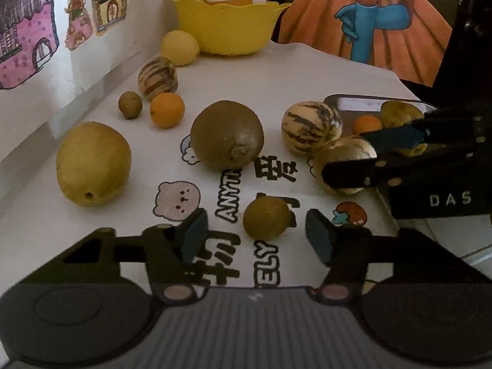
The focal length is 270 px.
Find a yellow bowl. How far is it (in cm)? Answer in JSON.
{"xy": [228, 30], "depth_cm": 39.2}
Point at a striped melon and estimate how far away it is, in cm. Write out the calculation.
Pixel: (311, 124)
Endpoints: (283, 139), (335, 110)
Size in pixels = sqrt((335 - 283)**2 + (139 - 110)**2) = 60 px
Physical size ~ 5.2 cm
Distance = focal length * physical size / size in pixels = 270 * 5.2 / 60 = 23.4 cm
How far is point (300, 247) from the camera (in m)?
0.162
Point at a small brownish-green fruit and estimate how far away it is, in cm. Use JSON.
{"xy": [130, 101], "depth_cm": 24.8}
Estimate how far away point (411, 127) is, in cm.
18.5
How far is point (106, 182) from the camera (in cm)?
14.4
